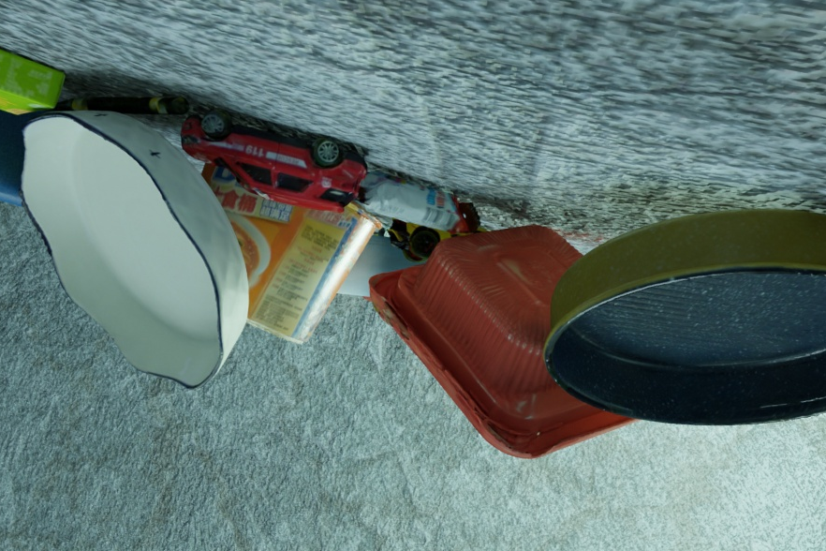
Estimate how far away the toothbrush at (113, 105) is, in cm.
57.5
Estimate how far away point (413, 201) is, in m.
0.59
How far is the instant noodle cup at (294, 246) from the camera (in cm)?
66.5
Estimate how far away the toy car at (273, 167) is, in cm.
54.7
